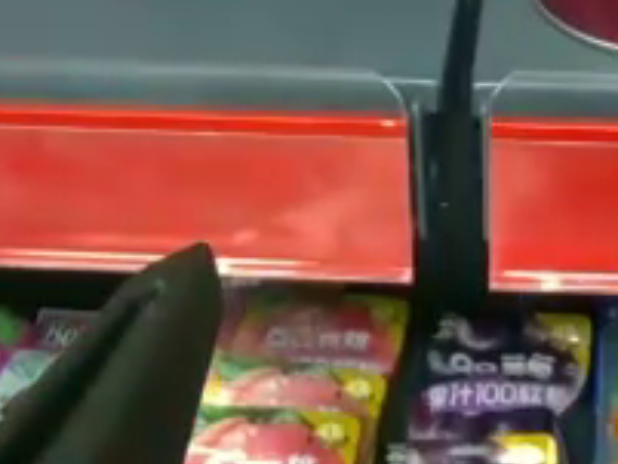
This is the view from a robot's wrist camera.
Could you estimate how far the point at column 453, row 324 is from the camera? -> It's about 682 mm away.
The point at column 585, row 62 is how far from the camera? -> Roughly 235 mm from the viewpoint.
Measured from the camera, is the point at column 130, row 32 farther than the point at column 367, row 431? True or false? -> false
